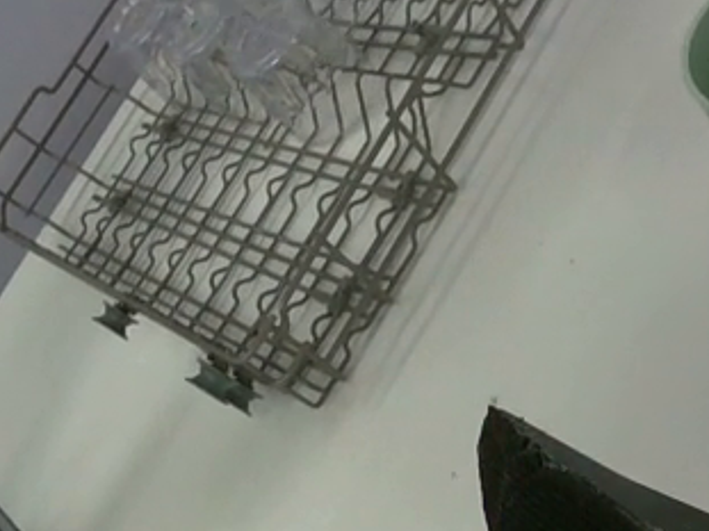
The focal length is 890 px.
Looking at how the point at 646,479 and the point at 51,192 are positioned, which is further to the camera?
the point at 51,192

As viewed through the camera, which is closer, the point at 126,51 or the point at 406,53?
the point at 406,53

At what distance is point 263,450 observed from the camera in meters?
0.573

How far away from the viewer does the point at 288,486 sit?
54.9 cm

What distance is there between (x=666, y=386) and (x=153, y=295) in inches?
15.69

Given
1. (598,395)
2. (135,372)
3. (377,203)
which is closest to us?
(598,395)

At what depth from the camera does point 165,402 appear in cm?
64.4

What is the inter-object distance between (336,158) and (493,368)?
22.4cm

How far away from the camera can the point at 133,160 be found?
0.814 meters

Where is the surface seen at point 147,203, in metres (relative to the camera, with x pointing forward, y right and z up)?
(0.768, -0.182, 0.054)

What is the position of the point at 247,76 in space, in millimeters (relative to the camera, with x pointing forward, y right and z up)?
(629, -76, 133)

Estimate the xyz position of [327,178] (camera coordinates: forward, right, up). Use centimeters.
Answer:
(65.9, -2.2, 6.3)

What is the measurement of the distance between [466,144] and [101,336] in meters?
0.336

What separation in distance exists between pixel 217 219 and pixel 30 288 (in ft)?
0.781

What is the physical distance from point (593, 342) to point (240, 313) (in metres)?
0.258

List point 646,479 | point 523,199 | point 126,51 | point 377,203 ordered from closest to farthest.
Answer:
1. point 646,479
2. point 523,199
3. point 377,203
4. point 126,51

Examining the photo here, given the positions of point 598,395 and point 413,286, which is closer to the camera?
point 598,395

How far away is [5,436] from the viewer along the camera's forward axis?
2.408 feet

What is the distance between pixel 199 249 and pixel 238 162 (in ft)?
0.265

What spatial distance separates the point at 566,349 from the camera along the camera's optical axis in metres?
0.496

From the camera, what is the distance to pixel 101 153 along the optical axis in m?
0.851

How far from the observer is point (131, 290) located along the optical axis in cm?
72.3

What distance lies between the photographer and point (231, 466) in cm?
58.1
